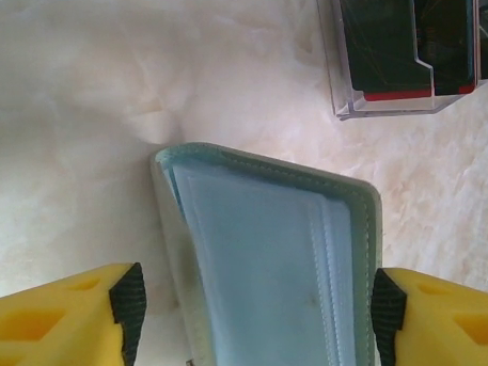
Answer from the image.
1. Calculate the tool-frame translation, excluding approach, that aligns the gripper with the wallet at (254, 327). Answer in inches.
Shift 0.1 in to the left and 1.6 in down.
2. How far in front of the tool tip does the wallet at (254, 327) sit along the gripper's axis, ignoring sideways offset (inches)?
0.9 in along the approach axis.
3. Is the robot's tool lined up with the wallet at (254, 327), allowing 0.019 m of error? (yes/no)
No
